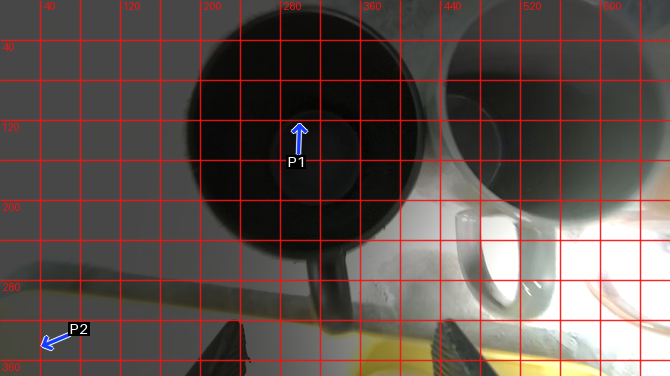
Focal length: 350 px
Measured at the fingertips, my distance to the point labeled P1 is 5.8 inches.
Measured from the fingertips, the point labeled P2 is 8.6 inches away.
